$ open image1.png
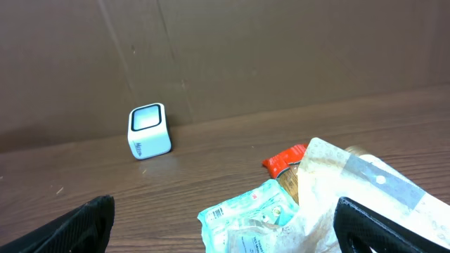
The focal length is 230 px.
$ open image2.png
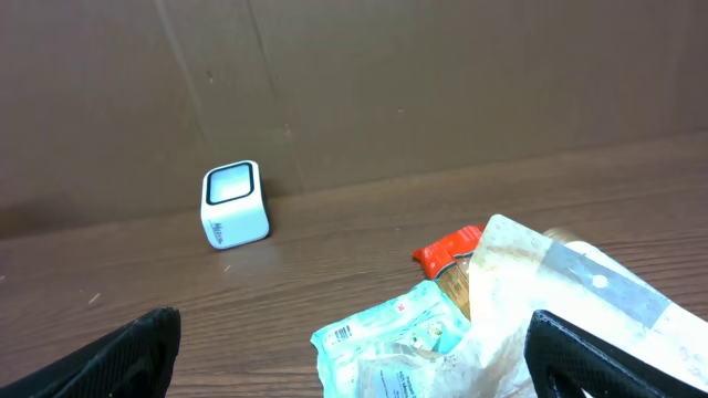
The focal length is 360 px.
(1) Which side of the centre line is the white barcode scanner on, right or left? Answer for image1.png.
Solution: Left
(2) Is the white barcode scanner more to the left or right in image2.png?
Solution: Left
